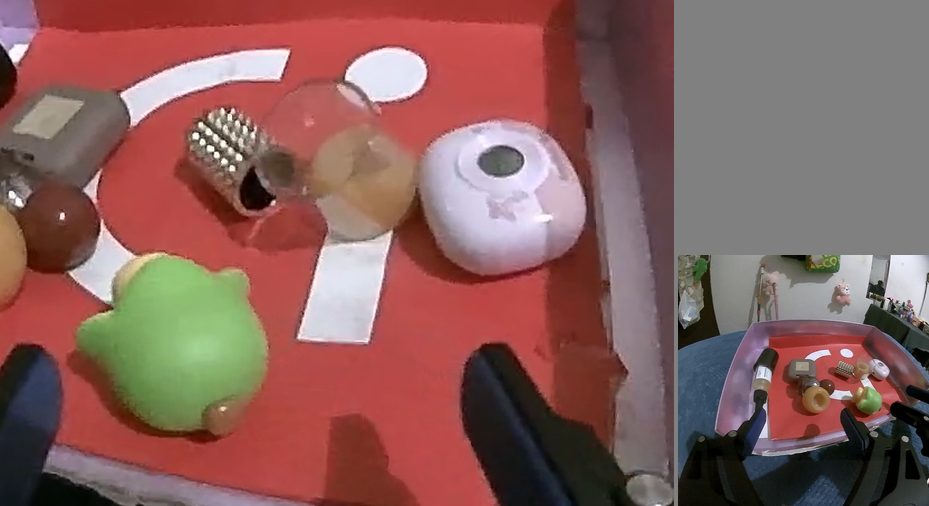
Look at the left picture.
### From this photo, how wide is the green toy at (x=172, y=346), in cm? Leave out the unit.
4.3

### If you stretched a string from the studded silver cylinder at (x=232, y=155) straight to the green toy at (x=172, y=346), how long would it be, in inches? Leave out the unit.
3.0

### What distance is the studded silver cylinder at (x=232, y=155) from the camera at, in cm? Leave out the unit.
21.2

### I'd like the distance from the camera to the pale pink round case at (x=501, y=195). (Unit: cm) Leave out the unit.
17.5

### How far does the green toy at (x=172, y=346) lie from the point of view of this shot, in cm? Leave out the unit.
15.2

